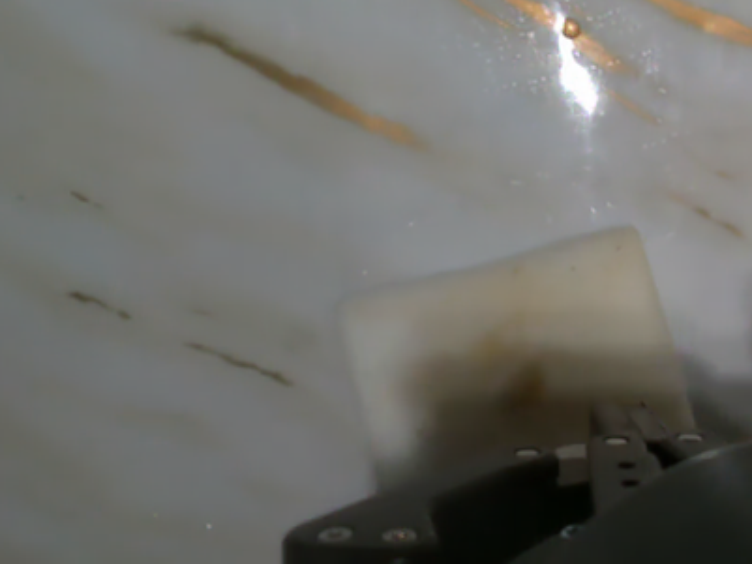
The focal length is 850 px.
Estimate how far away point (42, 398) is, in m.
0.294
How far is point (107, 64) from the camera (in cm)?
29.1
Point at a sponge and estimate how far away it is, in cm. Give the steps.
Location: (496, 345)
Edges: (363, 401), (664, 324)
Apparent size = sqrt((664 - 363)**2 + (401 - 324)**2) = 311 px
True size ~ 9.5 cm
Distance from the camera = focal length * true size / apparent size = 850 * 9.5 / 311 = 26.0 cm
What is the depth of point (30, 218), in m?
0.293
